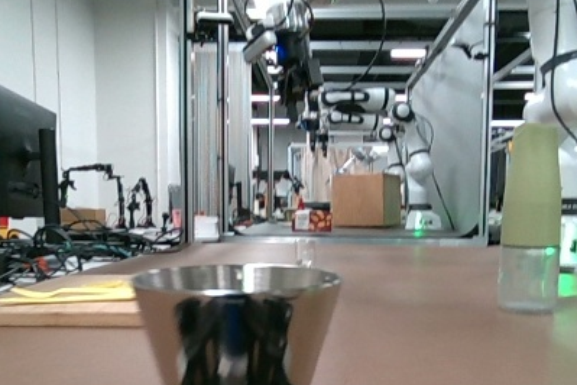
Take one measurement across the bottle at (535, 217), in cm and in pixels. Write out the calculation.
Physical span ≈ 6.6 cm
Edges: (502, 216), (559, 219)
Span in pixels = sqrt((559 - 502)^2 + (219 - 216)^2) = 57 px
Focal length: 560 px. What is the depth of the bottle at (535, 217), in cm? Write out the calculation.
Distance = focal length * physical span / span in pixels = 560 * 6.6 / 57 = 64.8 cm
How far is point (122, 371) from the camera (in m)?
0.448
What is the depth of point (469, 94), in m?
2.787
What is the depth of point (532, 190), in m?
0.674
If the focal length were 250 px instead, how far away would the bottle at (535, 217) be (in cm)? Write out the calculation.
Distance = focal length * physical span / span in pixels = 250 * 6.6 / 57 = 28.9 cm
